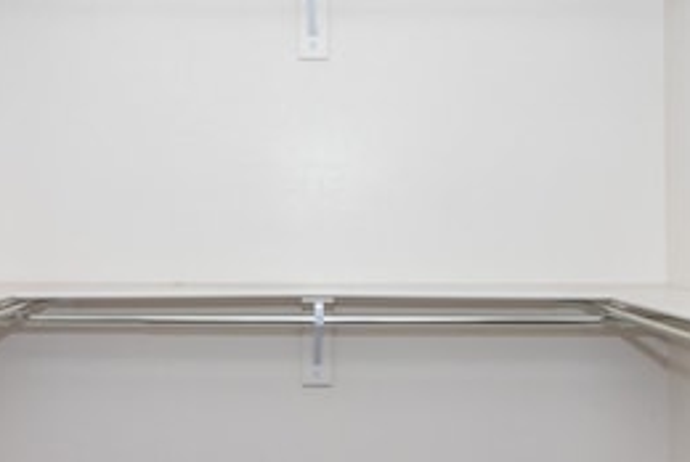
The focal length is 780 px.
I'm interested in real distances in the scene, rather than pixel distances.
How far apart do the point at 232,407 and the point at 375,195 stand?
0.83m

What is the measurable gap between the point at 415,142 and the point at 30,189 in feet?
4.10

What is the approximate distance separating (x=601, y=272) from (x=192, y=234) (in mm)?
1328

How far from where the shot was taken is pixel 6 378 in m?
2.51

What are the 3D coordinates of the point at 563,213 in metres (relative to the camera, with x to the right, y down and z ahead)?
(0.71, -0.06, 2.57)

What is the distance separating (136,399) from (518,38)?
1.70m

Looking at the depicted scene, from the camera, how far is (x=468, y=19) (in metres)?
2.53

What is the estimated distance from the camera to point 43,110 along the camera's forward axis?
249cm

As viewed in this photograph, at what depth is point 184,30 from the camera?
249cm

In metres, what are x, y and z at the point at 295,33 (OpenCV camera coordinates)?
(-0.16, -0.64, 2.50)

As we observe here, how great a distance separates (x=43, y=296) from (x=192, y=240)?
51 cm

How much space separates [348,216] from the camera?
2.53 metres

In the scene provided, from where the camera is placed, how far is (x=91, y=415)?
8.26 ft

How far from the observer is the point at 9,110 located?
2.48m

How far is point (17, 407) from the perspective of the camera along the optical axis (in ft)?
8.24

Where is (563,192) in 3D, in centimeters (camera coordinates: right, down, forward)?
(71, -13, 257)

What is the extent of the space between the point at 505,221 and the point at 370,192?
17.7 inches

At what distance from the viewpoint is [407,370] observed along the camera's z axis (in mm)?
2564
